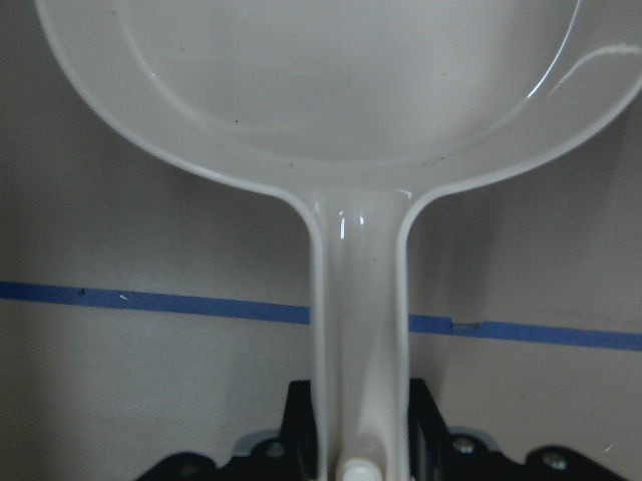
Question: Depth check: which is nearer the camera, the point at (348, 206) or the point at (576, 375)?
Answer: The point at (348, 206) is nearer the lens.

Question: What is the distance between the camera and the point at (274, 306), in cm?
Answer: About 24.1 centimeters from the camera.

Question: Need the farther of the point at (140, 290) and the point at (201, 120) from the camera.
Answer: the point at (140, 290)

